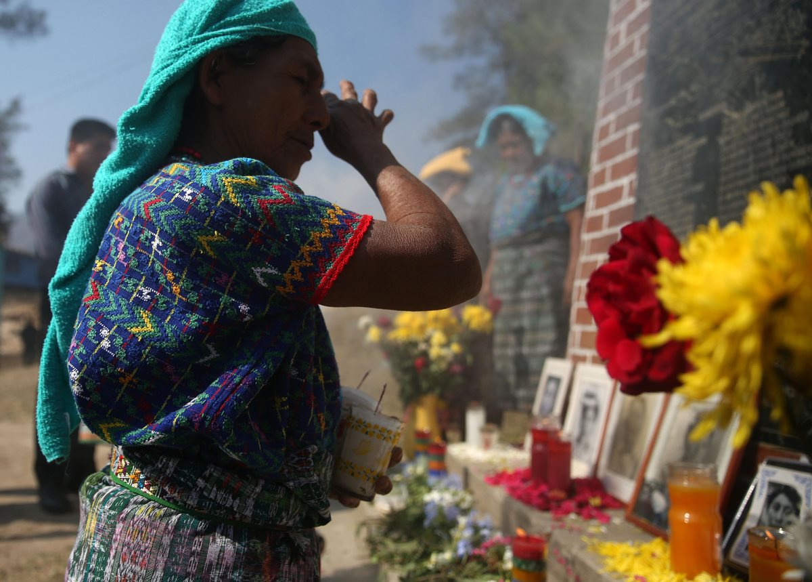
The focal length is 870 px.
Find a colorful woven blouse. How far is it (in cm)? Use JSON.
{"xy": [216, 334], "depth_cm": 116.5}
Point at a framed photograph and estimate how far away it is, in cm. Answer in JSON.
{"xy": [679, 451], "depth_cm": 183.6}
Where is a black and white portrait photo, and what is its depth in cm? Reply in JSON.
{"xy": [588, 416], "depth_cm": 230.6}
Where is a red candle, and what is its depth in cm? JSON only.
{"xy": [540, 452], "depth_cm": 209.5}
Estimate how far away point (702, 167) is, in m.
2.021
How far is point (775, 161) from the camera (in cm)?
178.9
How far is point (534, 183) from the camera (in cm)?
347.7
